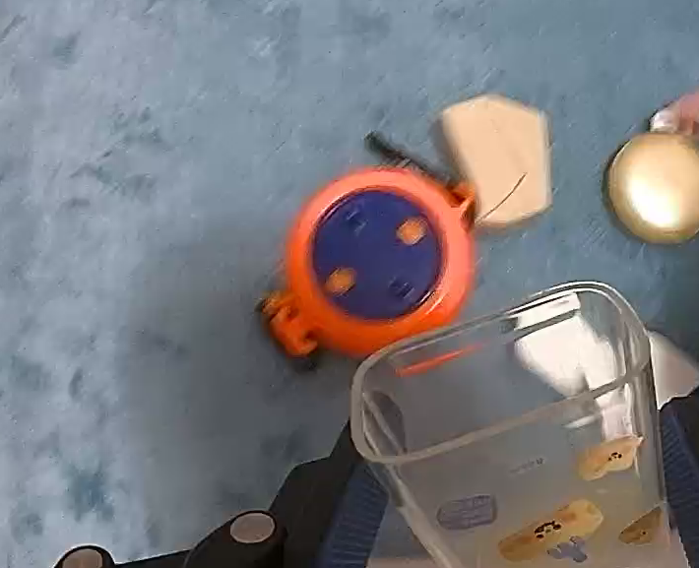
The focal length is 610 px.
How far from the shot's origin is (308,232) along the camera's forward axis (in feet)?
0.787

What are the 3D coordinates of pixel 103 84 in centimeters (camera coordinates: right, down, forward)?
(-13.9, -10.2, 29.8)

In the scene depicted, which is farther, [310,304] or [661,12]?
[661,12]

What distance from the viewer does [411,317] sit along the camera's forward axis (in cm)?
23.0

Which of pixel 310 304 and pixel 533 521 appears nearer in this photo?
pixel 533 521

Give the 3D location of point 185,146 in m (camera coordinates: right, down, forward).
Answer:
(-0.083, -0.065, 0.287)

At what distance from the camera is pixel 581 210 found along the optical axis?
262 mm

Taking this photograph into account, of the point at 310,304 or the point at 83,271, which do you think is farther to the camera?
the point at 83,271

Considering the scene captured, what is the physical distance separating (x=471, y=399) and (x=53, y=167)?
0.271 metres

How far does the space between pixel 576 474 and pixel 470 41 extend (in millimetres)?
245

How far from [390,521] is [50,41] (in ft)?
1.033

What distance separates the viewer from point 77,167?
0.958 feet

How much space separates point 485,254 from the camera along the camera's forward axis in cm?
26.3

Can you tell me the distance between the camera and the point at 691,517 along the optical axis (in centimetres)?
7.8

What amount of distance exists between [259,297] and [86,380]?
0.099 metres

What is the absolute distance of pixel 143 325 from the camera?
275 mm

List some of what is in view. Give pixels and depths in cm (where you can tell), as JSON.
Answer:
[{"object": "clear plastic cup", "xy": [522, 444]}, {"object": "beige block", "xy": [498, 158], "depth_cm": 24.6}, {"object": "blue mat", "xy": [225, 39], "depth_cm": 29.4}, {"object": "gold round compact", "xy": [659, 187], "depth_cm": 24.5}]

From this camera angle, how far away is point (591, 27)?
276mm
